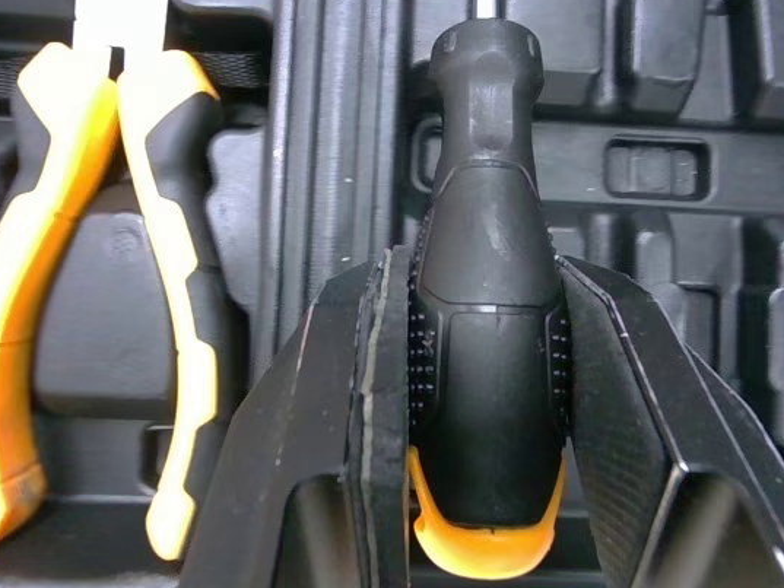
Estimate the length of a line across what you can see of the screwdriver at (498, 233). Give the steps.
True span ≈ 1.9 cm
Edge pixels: (419, 233), (548, 233)
Span in pixels = 548 − 419 = 129 px
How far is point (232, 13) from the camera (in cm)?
11.7
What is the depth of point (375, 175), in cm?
11.9
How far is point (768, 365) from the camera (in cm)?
12.2
